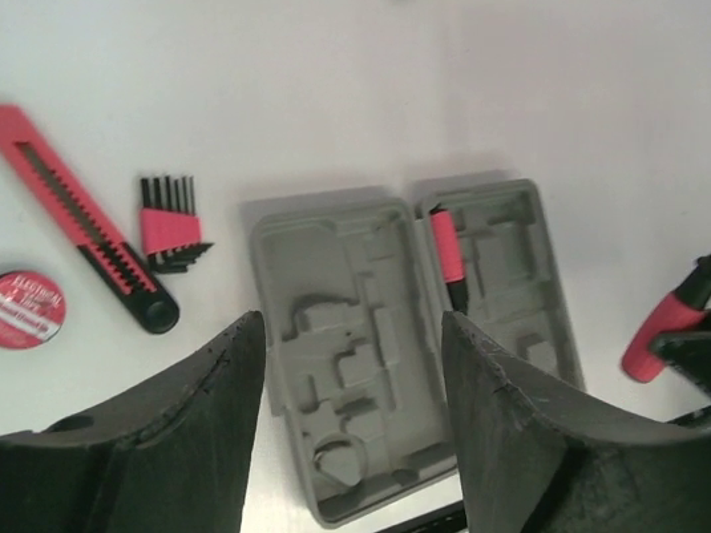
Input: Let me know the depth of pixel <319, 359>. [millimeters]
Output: 347 mm
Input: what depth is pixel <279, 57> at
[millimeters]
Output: 376 mm
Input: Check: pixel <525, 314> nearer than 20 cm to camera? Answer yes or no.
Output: No
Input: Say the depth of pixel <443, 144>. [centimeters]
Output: 43.0 cm
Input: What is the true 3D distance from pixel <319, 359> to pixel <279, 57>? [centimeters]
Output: 21.9 cm
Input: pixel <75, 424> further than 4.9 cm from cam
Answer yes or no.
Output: Yes
